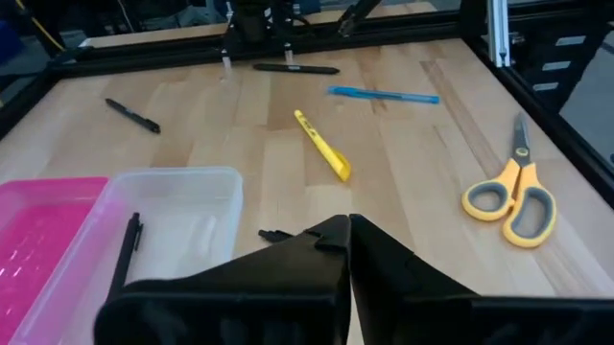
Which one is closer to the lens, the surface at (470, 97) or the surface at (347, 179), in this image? surface at (347, 179)
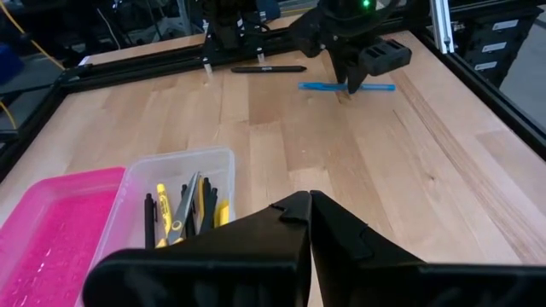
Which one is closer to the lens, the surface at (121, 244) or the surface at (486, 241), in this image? surface at (486, 241)
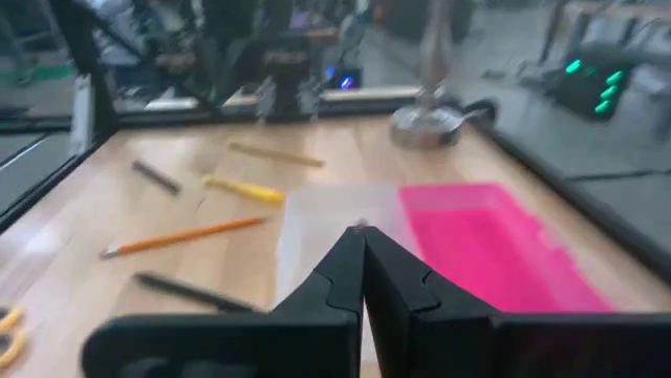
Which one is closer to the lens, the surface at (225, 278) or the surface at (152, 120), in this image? surface at (225, 278)
